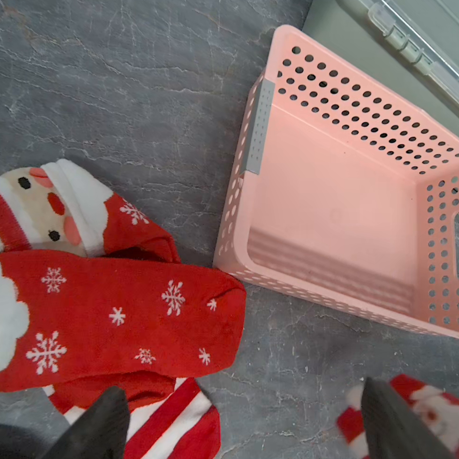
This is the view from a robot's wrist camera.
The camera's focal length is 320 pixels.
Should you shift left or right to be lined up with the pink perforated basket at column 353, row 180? right
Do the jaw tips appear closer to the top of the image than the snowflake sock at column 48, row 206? no
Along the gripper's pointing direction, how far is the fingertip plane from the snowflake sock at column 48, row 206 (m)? 0.137 meters
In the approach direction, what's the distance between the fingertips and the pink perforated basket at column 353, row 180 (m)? 0.303 meters
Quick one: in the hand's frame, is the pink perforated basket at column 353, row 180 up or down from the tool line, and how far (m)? down by 0.039 meters
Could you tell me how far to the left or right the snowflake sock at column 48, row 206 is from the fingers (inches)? left by 5.2 inches
